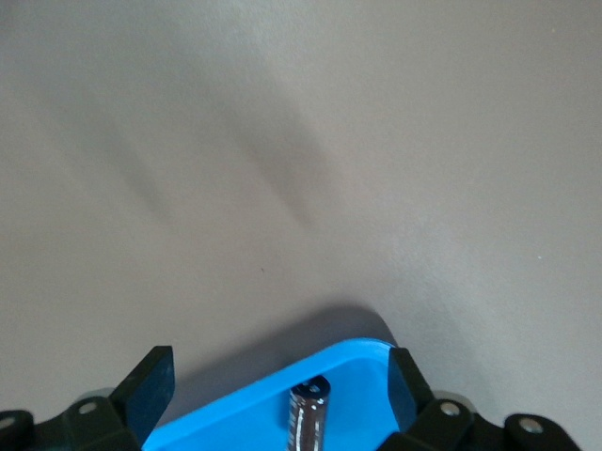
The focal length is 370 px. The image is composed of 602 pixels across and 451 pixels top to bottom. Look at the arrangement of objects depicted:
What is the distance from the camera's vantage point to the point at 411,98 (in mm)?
231

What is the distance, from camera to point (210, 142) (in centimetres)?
24.1

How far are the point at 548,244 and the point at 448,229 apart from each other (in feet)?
0.237

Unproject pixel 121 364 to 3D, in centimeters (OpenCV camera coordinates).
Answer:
(-14.4, 10.7, 28.6)

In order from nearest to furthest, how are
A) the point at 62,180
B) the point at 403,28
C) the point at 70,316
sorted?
the point at 403,28 < the point at 62,180 < the point at 70,316

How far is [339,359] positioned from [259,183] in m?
0.129

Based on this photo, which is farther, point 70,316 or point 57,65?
point 70,316

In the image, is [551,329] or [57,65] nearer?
[57,65]

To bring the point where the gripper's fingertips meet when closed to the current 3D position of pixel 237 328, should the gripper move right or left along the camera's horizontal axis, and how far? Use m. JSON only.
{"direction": "left", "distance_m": 0.040}

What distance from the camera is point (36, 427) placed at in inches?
4.03

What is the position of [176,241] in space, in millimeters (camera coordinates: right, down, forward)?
(-91, 9, 259)

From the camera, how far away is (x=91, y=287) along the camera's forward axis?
0.886 ft

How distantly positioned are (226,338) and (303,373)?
68 mm

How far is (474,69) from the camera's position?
8.89 inches

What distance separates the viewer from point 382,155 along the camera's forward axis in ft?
0.790

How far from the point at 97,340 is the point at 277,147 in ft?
0.671

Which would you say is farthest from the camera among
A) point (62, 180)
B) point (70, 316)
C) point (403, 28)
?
point (70, 316)

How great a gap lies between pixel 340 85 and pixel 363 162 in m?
0.051

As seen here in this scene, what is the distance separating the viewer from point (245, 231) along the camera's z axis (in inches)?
10.09

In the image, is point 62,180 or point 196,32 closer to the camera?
point 196,32

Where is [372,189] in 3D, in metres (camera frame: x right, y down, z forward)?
(0.047, -0.027, 0.246)

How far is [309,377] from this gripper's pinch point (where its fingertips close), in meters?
0.092

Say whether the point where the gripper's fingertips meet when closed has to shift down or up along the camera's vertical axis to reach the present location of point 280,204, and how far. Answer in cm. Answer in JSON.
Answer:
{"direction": "up", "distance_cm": 7.9}

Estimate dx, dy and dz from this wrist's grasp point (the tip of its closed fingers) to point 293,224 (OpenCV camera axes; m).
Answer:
(0.003, -0.066, 0.090)

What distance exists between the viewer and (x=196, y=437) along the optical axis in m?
0.299

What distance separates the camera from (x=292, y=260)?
261 millimetres

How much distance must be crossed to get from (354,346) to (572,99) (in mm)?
211
